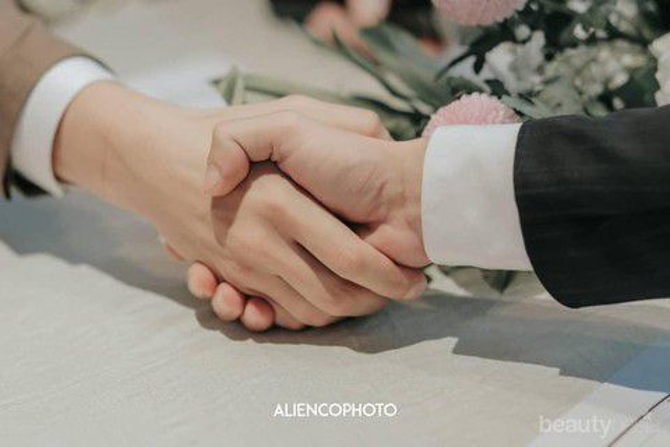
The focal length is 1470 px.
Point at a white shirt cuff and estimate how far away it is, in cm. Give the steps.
Position in the image: (472, 199)
Opposite edges: (466, 126), (480, 267)
Apparent size = √((480 − 466)² + (267 − 126)²) = 142 px
Real size ≈ 8.0 cm
Depth = focal length × real size / apparent size = 1470 × 8.0 / 142 = 82.8 cm
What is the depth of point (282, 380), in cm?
84.7
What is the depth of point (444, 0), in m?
0.881
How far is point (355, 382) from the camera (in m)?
0.841
